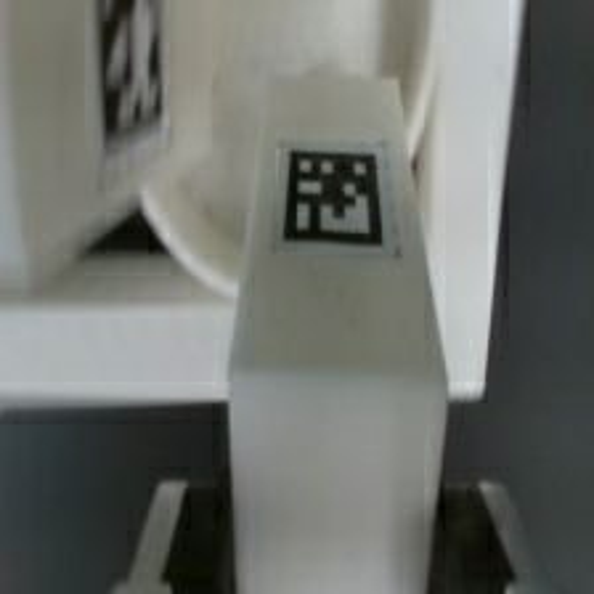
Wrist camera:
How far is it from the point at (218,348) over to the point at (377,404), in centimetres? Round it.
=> 9 centimetres
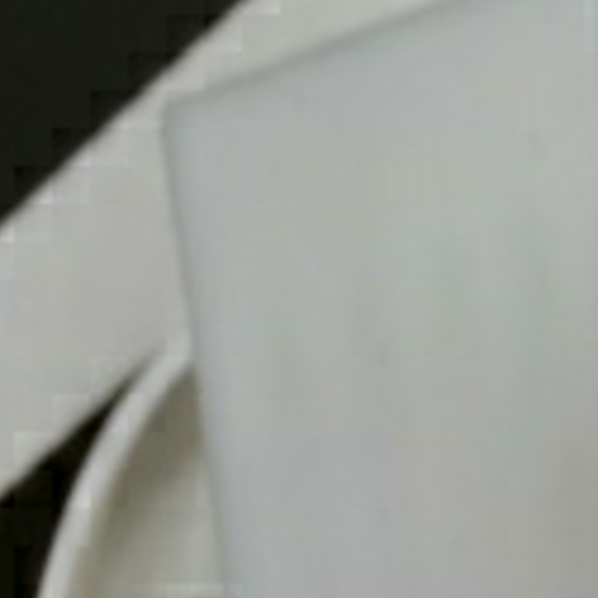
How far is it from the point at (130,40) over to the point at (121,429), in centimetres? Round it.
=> 4 centimetres
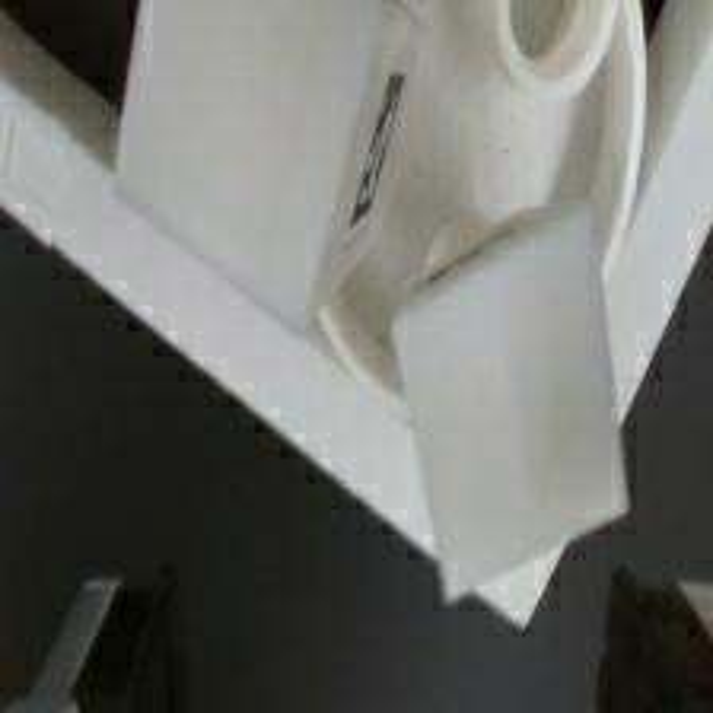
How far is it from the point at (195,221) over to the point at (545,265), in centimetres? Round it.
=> 6 centimetres
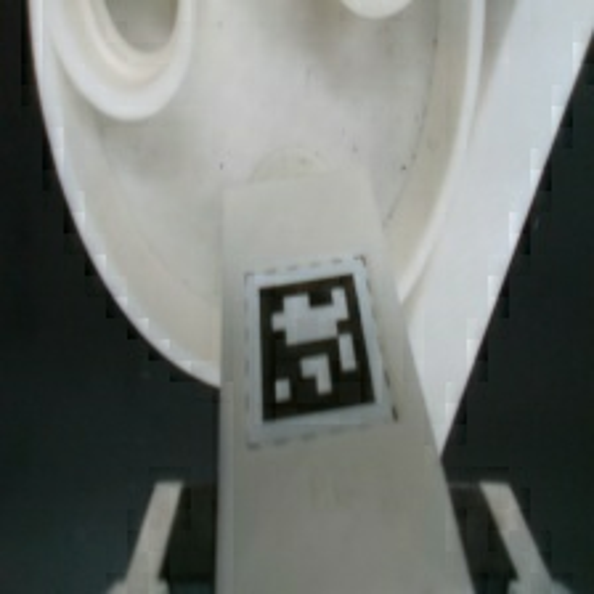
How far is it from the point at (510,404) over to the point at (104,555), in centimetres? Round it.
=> 16 centimetres
